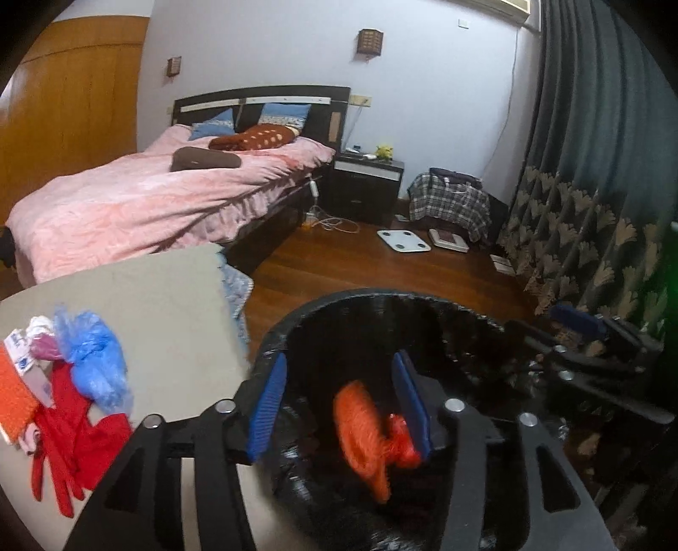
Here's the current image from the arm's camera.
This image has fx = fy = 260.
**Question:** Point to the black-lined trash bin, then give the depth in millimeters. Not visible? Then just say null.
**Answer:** [297, 322], 259mm

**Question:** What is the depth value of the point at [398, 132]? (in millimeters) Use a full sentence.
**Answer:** The estimated depth of the point at [398, 132] from the camera is 1717mm.

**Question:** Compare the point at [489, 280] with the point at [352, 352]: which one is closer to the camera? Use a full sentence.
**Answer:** Between the point at [489, 280] and the point at [352, 352], the one more in the foreground is the point at [352, 352].

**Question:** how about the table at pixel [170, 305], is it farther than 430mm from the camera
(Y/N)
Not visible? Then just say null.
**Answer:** N

